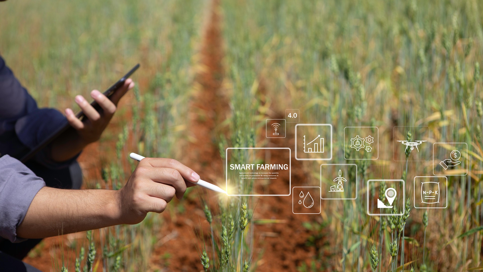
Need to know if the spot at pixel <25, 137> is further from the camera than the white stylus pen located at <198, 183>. Yes.
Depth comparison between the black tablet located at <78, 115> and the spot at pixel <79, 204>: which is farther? The black tablet located at <78, 115>.
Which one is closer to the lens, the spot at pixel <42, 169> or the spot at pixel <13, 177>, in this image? The spot at pixel <13, 177>.
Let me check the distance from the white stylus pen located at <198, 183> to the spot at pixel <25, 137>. Around 20.5 inches.
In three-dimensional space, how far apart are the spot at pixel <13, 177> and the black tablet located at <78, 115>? Around 11.6 inches.
